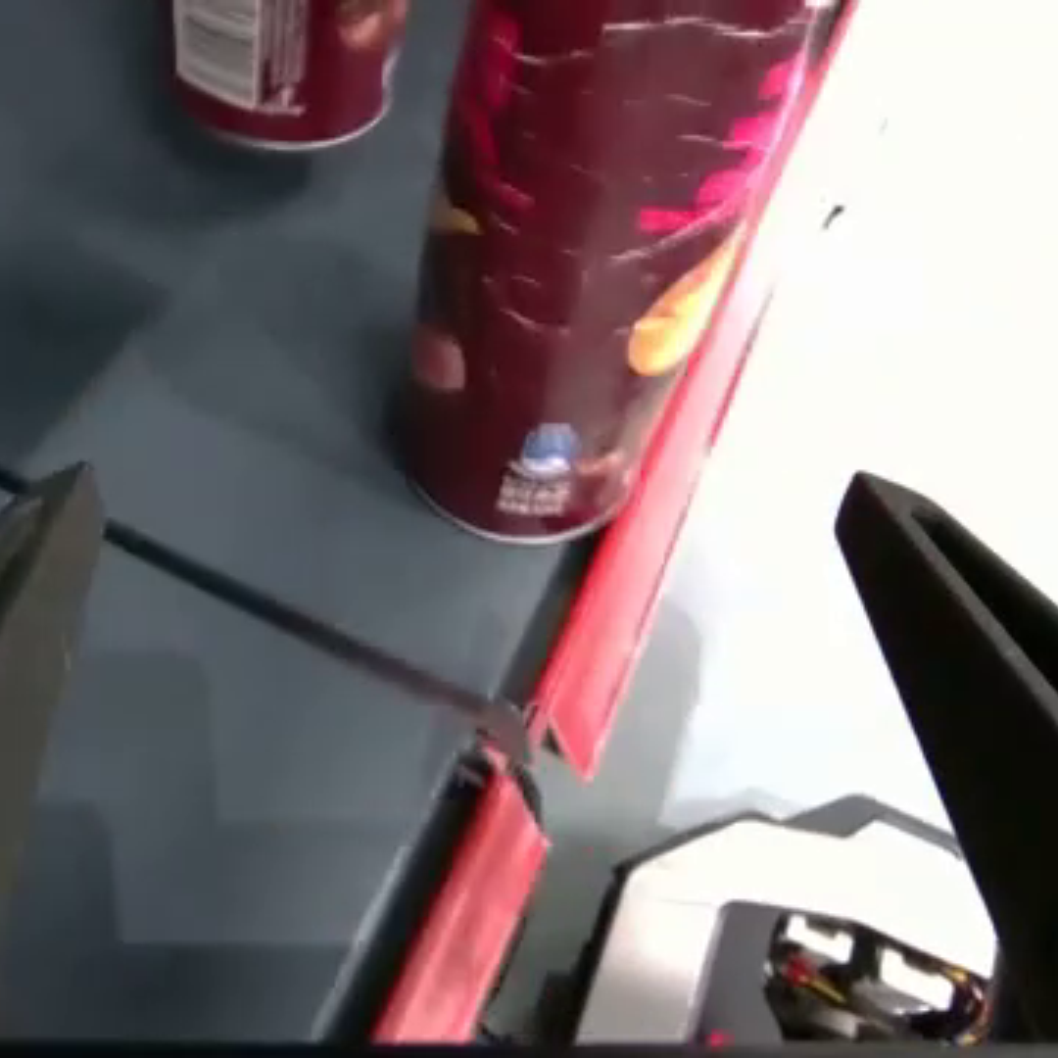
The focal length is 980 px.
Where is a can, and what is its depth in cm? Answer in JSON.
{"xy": [624, 98], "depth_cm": 15.2}
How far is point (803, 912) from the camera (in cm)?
94.2
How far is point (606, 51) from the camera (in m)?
0.148
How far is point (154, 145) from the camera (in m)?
0.321
